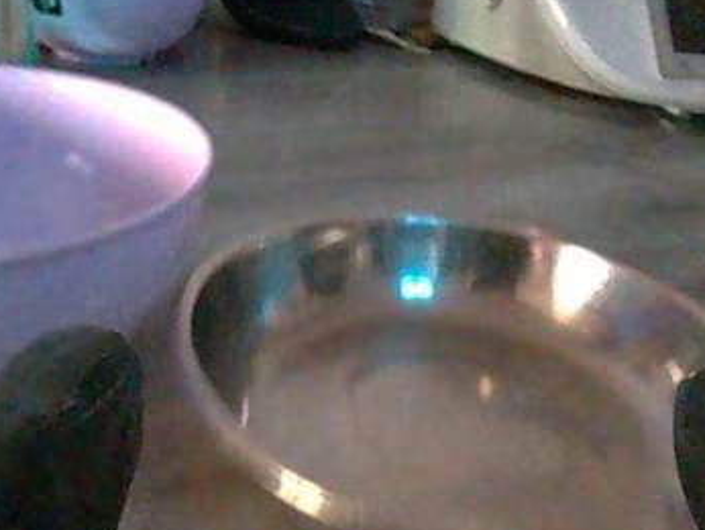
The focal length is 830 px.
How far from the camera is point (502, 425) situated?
0.23 metres

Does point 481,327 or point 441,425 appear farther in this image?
point 481,327

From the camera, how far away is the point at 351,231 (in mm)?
261

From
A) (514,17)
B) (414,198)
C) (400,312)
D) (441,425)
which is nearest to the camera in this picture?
(441,425)

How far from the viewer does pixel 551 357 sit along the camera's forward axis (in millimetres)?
253

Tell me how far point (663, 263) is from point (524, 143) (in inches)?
6.25

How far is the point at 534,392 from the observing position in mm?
240

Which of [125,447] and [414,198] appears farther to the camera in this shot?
[414,198]

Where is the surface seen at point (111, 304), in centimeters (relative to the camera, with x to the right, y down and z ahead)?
(-5.3, 0.9, 18.2)

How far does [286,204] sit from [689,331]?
0.576 ft

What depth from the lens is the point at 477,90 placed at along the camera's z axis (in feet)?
1.93

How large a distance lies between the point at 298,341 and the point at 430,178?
0.19 m

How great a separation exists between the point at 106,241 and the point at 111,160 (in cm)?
9.2

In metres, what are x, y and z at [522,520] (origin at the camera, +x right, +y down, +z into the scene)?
(0.040, 0.060, 0.190)

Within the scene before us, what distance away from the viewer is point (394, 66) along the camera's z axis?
0.62 metres

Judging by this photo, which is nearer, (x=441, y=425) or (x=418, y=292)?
(x=441, y=425)

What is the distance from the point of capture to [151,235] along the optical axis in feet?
0.59

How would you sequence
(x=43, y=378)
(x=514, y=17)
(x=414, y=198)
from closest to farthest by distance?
1. (x=43, y=378)
2. (x=414, y=198)
3. (x=514, y=17)

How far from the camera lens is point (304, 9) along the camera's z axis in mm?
636

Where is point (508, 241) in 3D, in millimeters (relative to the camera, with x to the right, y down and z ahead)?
(51, -7, 275)

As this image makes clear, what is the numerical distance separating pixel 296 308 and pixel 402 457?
57 mm

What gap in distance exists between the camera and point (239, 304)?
22.6cm
